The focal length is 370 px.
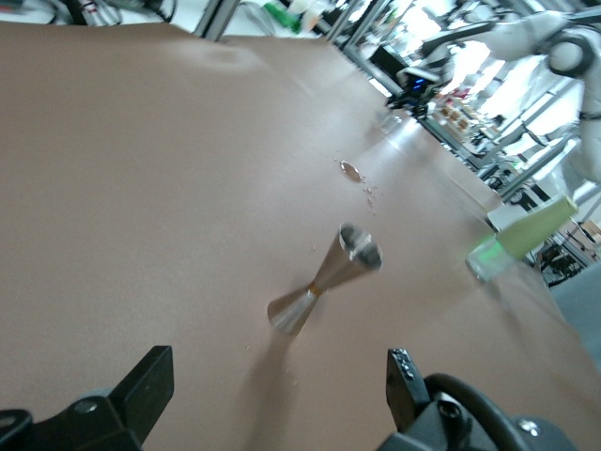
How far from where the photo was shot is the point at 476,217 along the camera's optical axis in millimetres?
1211

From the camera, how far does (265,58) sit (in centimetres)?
93.3

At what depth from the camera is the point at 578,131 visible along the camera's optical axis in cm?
100.5

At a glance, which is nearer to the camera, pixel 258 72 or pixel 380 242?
pixel 380 242

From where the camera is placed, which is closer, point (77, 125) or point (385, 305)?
point (77, 125)

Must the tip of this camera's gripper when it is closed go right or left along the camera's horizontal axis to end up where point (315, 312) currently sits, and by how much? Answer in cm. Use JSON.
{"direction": "right", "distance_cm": 2.4}

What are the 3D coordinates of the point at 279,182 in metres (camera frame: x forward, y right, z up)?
(0.547, -0.036, 0.070)

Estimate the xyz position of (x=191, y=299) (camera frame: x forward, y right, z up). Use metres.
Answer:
(0.315, -0.097, -0.060)

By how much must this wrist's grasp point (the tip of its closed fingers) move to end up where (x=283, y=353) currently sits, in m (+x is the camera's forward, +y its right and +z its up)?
(0.173, -0.008, -0.053)

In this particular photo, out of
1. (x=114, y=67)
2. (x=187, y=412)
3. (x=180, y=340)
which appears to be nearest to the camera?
(x=187, y=412)

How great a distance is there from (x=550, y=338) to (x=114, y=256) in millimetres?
942

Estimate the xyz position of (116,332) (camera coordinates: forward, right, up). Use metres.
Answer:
(0.258, -0.133, -0.073)

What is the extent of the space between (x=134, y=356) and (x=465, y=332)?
1.713ft

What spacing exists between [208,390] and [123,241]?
143mm

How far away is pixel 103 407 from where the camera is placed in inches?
4.33

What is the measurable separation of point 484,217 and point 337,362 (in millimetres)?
1109

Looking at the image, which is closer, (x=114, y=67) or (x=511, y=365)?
(x=114, y=67)

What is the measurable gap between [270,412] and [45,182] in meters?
0.27

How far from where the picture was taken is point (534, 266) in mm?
1233

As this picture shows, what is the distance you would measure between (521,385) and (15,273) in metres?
0.69

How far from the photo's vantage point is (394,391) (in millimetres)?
135

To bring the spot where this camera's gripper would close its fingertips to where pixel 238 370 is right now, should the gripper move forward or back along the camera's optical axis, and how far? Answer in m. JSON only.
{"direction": "forward", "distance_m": 0.133}

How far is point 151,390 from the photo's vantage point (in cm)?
13.1

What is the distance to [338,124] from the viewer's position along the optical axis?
0.94m

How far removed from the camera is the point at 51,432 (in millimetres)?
104

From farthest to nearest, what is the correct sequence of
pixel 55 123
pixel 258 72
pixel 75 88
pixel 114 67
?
pixel 258 72
pixel 114 67
pixel 75 88
pixel 55 123

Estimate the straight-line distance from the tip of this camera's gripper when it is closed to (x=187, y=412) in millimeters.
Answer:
129
